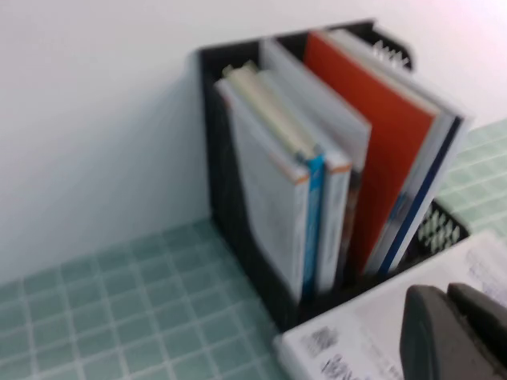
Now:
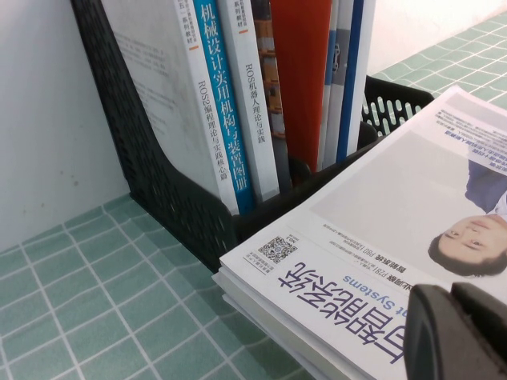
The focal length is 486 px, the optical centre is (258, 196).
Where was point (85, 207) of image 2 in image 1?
[177, 219]
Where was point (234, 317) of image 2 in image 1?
[279, 359]
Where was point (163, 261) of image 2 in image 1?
[233, 291]
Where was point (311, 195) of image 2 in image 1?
[355, 297]
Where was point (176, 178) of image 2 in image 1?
[259, 248]
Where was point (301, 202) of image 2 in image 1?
[347, 301]
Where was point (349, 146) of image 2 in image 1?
[393, 260]
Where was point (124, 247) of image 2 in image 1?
[204, 268]
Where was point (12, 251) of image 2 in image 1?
[121, 246]
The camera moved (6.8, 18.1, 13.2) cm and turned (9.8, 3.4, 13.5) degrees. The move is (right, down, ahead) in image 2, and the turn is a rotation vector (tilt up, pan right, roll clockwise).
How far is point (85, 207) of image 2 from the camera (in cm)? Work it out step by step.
Match in image 1: (177, 219)
Lens distortion: small
With the camera's turn undone = (177, 219) rotated by (-9.8, -3.4, -13.5) degrees = (163, 327)
Shift in y = 327 - 207 = 120 px
Pixels from centre = 327 - 196 = 131 px
Depth = (focal length · move down - pixels from centre · move ahead) / shift = (486 · 18.1 - 131 · 13.2) / 120 = (8796.6 - 1729.2) / 120 = 7067.4 / 120 = 58.9 cm
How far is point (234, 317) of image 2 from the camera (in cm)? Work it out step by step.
Match in image 1: (279, 359)
Lens distortion: small
With the camera's turn undone = (279, 359) rotated by (-9.8, -3.4, -13.5) degrees = (301, 450)
Shift in y = 450 - 317 = 133 px
Pixels from centre = 450 - 196 = 254 px
Depth = (focal length · move down - pixels from centre · move ahead) / shift = (486 · 18.1 - 254 · 13.2) / 133 = (8796.6 - 3352.8) / 133 = 5443.8 / 133 = 40.9 cm
